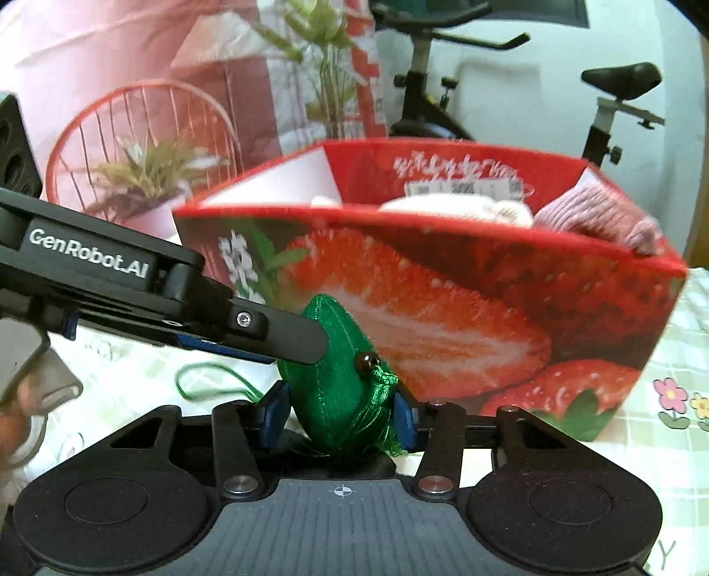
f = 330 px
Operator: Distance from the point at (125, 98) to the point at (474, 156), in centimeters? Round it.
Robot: Approximately 58 cm.
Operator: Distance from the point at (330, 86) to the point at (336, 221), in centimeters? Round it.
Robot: Approximately 78 cm.
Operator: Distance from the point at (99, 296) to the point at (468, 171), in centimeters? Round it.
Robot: Approximately 33 cm.
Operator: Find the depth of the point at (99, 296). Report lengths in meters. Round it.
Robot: I'd estimate 0.07 m.
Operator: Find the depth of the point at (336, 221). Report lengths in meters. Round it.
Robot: Depth: 0.15 m.
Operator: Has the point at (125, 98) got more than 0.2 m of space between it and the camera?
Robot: Yes.
